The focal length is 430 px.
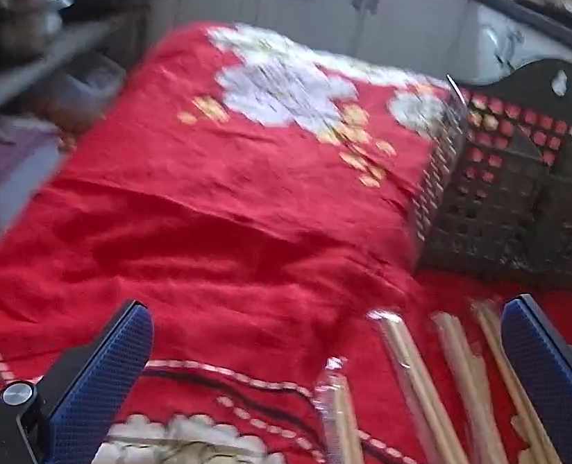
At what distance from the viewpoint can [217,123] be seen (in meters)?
0.405

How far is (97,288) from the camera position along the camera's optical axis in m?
0.236

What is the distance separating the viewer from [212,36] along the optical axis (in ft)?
1.819

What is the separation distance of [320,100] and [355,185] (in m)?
0.161

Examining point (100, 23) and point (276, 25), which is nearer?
point (100, 23)

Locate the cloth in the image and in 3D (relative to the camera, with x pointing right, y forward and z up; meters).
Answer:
(218,200), at (-0.049, 0.306, 0.023)

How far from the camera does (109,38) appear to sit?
1.445m

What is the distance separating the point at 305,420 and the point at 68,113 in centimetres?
124.9

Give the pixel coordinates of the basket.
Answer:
[530, 200]

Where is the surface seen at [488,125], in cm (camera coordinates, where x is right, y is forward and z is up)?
(15.2, 29.1, 7.8)

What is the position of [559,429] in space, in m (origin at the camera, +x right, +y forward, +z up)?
(0.056, 0.070, -0.044)

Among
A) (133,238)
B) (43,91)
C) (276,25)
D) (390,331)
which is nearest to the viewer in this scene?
(390,331)

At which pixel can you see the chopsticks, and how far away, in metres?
[446,444], 0.186 metres

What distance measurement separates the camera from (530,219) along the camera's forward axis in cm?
25.8

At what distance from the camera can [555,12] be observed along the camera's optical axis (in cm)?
96.4

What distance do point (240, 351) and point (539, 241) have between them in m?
0.217

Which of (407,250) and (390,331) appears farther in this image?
(407,250)

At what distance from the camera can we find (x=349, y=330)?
0.242 m

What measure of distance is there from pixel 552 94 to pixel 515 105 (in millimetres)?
32

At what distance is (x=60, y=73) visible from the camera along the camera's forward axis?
109.2cm
